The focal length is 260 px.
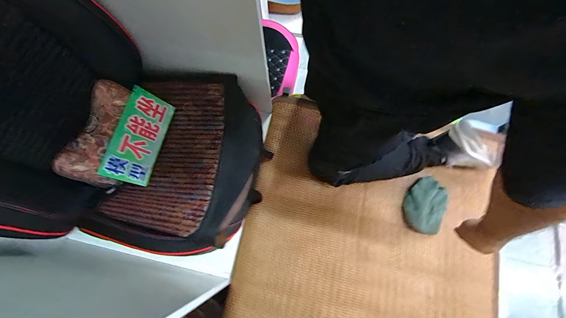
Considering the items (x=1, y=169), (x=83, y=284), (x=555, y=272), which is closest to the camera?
(x=1, y=169)

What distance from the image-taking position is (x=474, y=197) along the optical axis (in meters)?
0.836

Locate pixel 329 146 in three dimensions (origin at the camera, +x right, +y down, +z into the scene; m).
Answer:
(0.127, -0.035, 0.702)

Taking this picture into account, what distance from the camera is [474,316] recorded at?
77.2 centimetres

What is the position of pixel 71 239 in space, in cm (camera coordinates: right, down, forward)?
(-54.9, 21.0, 67.2)

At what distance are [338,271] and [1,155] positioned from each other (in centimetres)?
88.2

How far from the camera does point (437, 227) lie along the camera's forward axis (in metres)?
0.829

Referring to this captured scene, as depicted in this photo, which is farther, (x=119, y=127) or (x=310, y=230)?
(x=310, y=230)

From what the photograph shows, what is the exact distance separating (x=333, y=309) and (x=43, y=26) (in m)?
1.036

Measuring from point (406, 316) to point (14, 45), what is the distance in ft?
3.846

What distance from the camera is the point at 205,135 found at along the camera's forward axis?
0.758 meters

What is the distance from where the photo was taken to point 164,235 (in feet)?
2.052

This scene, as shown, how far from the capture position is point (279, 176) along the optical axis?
89.5 cm

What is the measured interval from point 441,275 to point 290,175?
1.862ft

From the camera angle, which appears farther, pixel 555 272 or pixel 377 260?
pixel 555 272

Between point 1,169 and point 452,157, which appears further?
point 452,157

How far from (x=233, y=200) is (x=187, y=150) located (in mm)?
207

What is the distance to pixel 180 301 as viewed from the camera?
818 millimetres

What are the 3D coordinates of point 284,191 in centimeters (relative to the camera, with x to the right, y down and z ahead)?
(0.6, 11.2, 88.2)

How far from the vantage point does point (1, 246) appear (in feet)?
1.864

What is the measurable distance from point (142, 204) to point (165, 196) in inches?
2.29

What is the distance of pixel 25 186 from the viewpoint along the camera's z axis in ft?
1.901

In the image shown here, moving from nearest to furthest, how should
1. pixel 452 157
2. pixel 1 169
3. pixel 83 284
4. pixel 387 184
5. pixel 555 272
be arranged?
pixel 1 169
pixel 83 284
pixel 452 157
pixel 387 184
pixel 555 272
